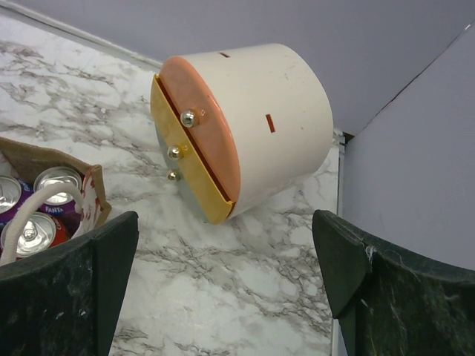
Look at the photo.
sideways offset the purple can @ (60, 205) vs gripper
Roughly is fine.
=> 8 in to the left, approximately.
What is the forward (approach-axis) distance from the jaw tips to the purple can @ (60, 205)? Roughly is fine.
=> 5 in in the pointing direction.
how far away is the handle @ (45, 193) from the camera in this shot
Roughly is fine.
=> I'd estimate 9 in.
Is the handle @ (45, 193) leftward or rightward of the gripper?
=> Left!
